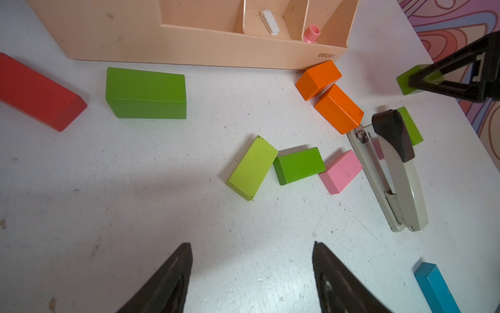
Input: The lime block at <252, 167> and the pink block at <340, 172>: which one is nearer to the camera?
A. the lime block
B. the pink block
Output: A
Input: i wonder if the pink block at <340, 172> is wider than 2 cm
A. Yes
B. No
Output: A
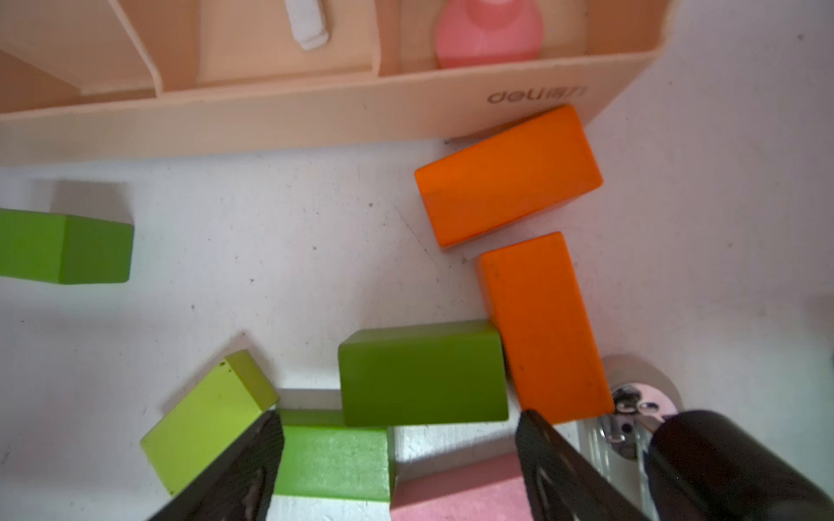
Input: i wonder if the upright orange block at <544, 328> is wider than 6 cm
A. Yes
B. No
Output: B
